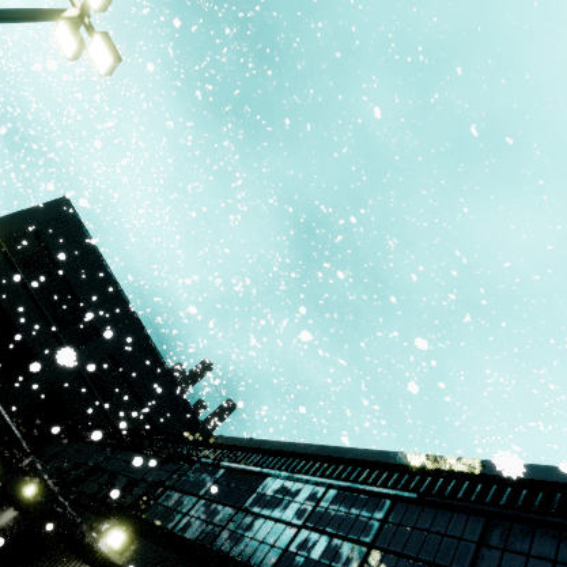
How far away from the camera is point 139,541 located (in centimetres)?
756

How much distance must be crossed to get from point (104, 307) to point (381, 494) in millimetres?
23129

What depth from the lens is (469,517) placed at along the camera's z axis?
489 centimetres

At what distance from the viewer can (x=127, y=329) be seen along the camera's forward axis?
2623 centimetres

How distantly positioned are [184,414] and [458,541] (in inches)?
982

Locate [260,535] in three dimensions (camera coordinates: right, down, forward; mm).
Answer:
(-301, 3558, 6414)

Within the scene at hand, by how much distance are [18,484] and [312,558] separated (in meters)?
11.8

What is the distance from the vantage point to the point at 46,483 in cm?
1249

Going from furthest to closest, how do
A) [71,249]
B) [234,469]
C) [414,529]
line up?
1. [71,249]
2. [234,469]
3. [414,529]

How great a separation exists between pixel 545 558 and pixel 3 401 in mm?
23930

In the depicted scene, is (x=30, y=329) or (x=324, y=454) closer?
(x=324, y=454)

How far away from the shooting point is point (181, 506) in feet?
26.9

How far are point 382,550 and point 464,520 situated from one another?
992 millimetres

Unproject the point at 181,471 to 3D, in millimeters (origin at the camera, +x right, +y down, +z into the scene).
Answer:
(-2092, 3897, 9453)

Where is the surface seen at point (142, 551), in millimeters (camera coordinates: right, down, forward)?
(-2210, 4227, 7276)

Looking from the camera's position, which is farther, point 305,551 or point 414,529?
point 305,551

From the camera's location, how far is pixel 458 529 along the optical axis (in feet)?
15.8

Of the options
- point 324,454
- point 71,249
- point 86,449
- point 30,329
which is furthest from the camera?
point 71,249

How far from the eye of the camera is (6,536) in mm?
10563

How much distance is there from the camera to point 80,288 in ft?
82.7

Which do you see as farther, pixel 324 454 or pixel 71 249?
pixel 71 249

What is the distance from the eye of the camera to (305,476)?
6950 mm

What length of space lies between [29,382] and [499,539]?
23.5 m
